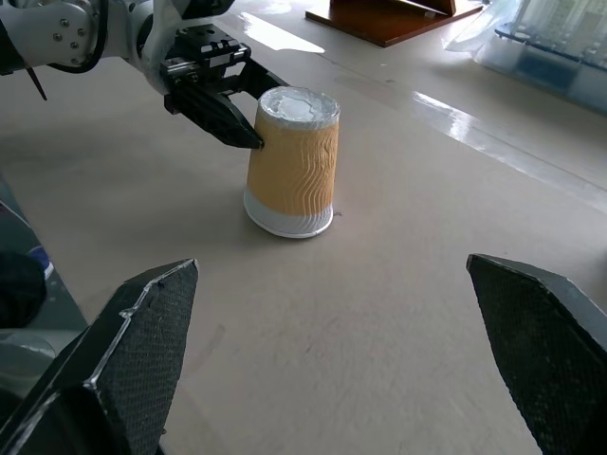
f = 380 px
Is pixel (447, 379) or is pixel (155, 162) the farther one from the camera?
[A] pixel (447, 379) [B] pixel (155, 162)
Answer: [B] pixel (155, 162)
Estimate the camera's range to pixel (374, 185).
[A] 0.51 metres [B] 0.33 metres
Answer: [B] 0.33 metres
Please determine how far apart pixel (447, 379) and pixel (436, 139) are.
[A] 0.17 metres [B] 0.12 metres [C] 0.25 metres [D] 0.08 metres
Answer: [C] 0.25 metres
